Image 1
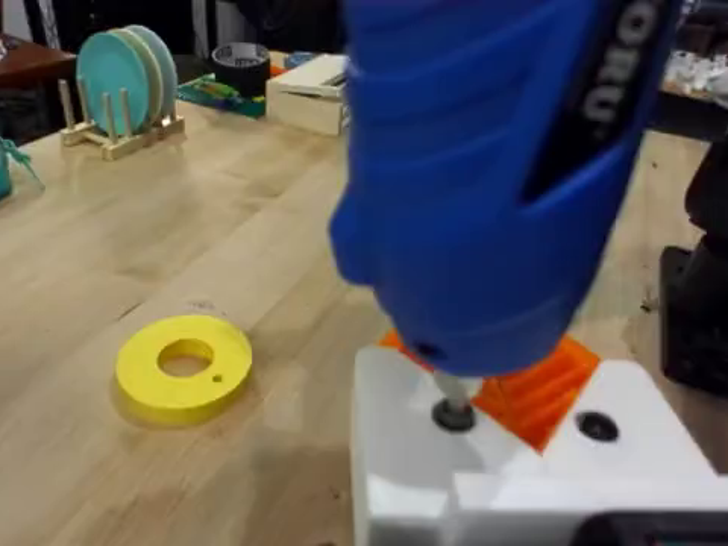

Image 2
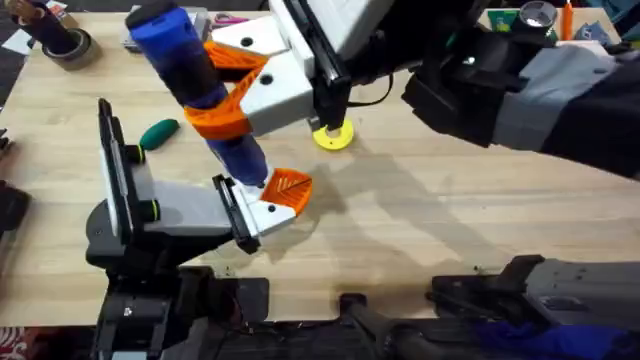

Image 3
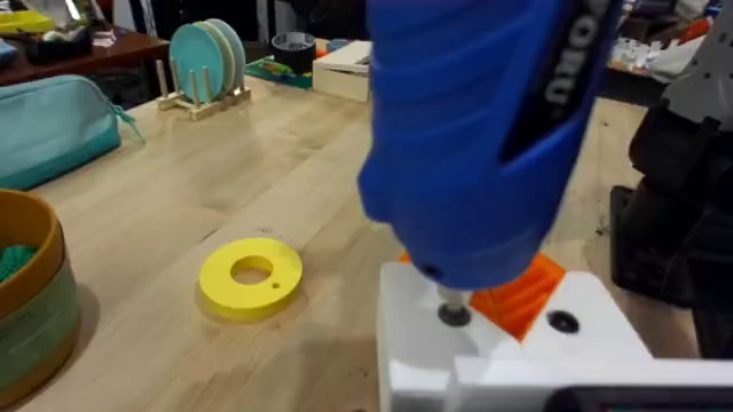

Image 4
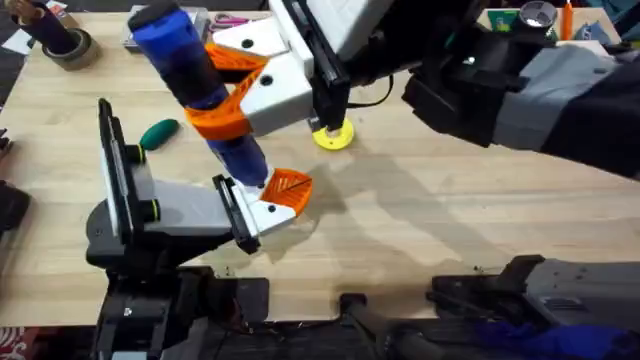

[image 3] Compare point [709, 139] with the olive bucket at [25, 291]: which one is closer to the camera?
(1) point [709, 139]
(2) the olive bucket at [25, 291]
2
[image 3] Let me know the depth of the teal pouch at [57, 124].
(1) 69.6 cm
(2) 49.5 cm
2
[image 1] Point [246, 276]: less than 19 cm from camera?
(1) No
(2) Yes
1
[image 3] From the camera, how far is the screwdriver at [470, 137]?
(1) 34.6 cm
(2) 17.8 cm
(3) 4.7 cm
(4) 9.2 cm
4
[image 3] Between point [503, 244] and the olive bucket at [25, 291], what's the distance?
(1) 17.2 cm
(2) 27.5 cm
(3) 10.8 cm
2
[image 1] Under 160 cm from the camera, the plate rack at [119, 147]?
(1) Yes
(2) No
1
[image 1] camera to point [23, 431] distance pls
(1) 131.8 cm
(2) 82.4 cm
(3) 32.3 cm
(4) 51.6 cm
3
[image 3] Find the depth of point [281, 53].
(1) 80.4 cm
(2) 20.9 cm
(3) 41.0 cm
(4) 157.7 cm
1
